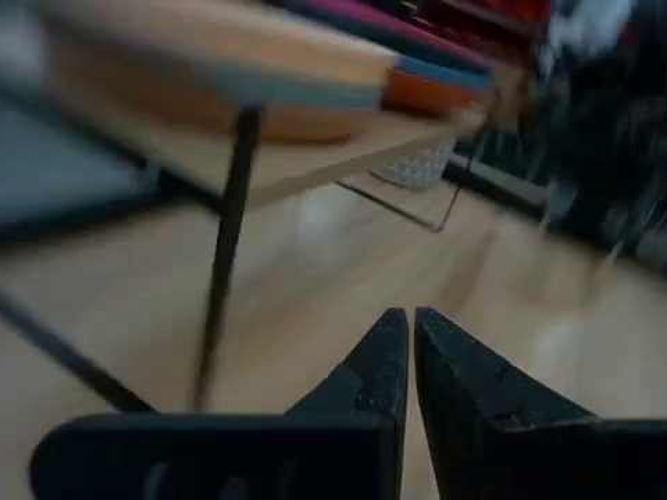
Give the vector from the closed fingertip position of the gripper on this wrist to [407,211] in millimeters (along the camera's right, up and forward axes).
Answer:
(74, 68, 451)

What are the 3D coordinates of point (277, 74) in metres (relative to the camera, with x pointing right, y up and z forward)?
(-0.023, 0.075, 0.195)

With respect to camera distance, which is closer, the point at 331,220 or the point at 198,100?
the point at 198,100

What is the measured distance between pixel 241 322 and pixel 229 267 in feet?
0.474

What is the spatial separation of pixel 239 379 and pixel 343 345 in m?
0.081

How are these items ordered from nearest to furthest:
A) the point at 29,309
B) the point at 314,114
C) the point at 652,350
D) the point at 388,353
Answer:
1. the point at 388,353
2. the point at 314,114
3. the point at 29,309
4. the point at 652,350

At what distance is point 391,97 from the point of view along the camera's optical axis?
34.4cm

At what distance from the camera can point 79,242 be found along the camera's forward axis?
13.36 inches

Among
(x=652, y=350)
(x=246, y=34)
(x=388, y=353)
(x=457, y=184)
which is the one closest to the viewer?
(x=388, y=353)

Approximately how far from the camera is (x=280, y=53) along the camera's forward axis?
19.1 centimetres

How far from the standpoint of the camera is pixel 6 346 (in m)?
0.251

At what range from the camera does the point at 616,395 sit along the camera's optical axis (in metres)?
0.363

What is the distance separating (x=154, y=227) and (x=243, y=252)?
0.073 metres

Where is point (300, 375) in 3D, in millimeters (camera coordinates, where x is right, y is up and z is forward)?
(-20, -80, 288)

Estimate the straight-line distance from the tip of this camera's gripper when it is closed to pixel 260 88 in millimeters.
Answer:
136

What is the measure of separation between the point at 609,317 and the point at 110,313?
1.606 ft

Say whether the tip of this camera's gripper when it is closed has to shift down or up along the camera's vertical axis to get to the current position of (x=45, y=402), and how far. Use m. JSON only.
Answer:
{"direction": "down", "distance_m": 0.054}

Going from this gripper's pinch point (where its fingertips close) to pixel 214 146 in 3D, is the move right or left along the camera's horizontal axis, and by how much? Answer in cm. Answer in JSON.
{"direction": "left", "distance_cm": 6.8}

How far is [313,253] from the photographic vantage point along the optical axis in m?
0.415

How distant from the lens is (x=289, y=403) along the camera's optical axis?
268mm

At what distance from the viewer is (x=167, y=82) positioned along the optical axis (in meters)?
0.191

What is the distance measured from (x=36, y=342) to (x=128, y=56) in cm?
16.6

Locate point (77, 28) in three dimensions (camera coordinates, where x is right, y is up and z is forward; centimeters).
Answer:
(-10.4, 9.1, 19.4)

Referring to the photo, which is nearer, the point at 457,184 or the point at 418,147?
the point at 418,147

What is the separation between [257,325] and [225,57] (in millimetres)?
183

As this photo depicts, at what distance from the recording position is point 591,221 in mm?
655

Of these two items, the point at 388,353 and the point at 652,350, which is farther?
the point at 652,350
